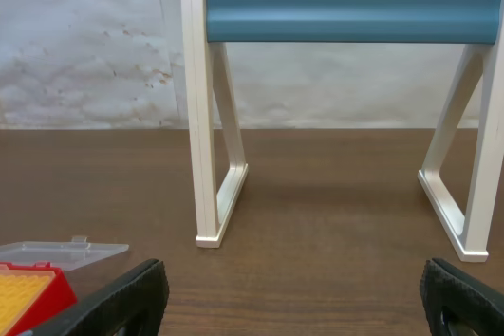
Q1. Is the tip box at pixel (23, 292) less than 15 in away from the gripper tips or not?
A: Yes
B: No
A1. A

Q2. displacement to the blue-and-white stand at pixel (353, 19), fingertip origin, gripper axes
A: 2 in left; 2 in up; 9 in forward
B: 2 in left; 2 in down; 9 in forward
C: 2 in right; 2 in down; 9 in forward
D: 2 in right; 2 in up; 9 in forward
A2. D

